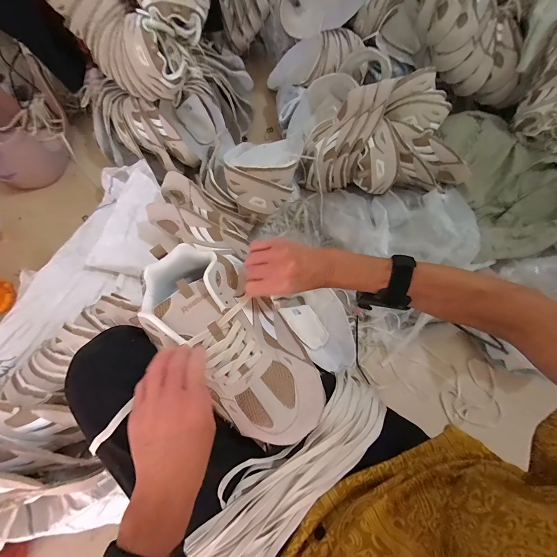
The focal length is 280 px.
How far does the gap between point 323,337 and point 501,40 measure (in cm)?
92.5

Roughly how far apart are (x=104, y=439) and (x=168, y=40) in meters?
0.778

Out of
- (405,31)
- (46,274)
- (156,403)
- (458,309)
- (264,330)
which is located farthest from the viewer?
(405,31)

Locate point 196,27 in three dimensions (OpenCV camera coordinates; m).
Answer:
(-0.185, -0.568, 0.630)

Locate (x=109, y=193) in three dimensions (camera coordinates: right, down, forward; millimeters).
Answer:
(-462, -232, 760)

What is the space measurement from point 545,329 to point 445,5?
3.073 ft

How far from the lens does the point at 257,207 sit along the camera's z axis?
2.150 feet

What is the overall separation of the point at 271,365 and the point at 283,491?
0.130m

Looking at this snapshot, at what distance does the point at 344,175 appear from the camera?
2.322 feet

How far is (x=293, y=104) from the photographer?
0.814m

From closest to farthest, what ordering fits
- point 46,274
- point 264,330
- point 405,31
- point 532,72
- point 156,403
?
1. point 156,403
2. point 264,330
3. point 46,274
4. point 532,72
5. point 405,31

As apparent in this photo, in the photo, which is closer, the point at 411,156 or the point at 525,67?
the point at 411,156

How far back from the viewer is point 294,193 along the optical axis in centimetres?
77.6

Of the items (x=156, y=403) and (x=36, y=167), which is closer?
(x=156, y=403)

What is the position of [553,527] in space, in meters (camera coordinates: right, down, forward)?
(0.176, 0.159, 0.178)

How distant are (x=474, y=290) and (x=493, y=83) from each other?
0.858m

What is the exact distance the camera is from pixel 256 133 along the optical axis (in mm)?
918

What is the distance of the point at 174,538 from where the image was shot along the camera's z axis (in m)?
0.209

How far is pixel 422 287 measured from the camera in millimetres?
307

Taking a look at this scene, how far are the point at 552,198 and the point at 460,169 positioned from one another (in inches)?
10.45

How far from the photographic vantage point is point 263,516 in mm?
289

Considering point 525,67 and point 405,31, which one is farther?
point 405,31

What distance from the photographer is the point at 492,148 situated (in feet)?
2.386
